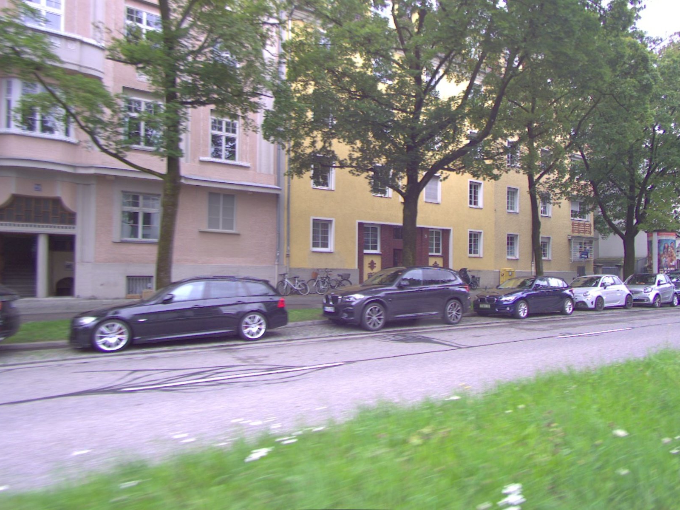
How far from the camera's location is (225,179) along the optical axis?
1869 centimetres

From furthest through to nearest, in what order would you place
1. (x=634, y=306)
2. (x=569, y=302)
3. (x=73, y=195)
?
(x=634, y=306)
(x=73, y=195)
(x=569, y=302)

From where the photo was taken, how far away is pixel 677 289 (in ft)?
67.1

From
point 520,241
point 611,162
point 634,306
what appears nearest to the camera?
point 634,306

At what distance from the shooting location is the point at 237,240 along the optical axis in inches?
756

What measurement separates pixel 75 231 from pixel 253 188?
284 inches

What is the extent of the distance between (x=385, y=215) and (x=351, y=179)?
2814 mm

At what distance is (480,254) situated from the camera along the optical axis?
27168 millimetres

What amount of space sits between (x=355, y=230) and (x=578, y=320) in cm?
1216

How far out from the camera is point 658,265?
2486 cm

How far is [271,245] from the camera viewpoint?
65.7 feet

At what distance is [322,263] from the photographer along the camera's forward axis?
21346mm

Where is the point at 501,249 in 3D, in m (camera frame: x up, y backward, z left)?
(0.34, -28.21, -10.95)

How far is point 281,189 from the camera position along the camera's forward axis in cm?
2031

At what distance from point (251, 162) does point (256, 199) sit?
168 cm

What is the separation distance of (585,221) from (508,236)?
350 inches

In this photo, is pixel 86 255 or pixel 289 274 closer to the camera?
pixel 86 255

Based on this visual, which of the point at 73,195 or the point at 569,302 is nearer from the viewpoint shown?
the point at 569,302

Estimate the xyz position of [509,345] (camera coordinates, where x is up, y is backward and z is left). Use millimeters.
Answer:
(-1717, -8179, -3335)

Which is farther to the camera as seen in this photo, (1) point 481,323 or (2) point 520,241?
(2) point 520,241

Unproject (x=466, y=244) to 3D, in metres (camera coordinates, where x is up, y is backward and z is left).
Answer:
(0.66, -26.57, -8.08)

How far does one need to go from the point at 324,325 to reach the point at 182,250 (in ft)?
30.6

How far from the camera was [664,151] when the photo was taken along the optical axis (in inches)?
727
